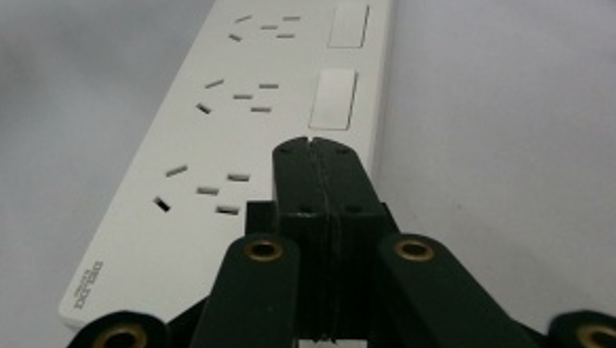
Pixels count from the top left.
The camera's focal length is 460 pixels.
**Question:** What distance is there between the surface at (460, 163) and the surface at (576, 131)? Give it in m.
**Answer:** 0.043

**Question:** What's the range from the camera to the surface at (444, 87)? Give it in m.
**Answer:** 0.196

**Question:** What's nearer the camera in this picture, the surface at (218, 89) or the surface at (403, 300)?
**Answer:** surface at (403, 300)

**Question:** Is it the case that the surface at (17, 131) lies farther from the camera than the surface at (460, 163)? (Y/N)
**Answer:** Y

